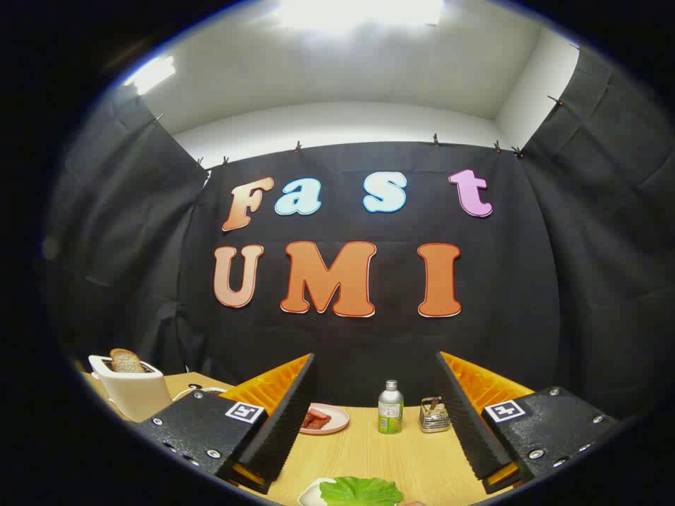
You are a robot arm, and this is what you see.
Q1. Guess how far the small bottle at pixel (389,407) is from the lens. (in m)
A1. The depth is 0.404 m.

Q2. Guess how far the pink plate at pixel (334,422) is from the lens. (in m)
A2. The depth is 0.487 m.

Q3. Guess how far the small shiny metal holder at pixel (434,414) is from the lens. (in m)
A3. The depth is 0.387 m.

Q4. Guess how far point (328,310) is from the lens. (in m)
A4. The depth is 0.853 m.

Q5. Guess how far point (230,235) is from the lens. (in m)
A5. The depth is 1.142 m.

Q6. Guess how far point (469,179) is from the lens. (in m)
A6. The depth is 0.982 m.

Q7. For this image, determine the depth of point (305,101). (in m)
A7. Roughly 1.842 m.

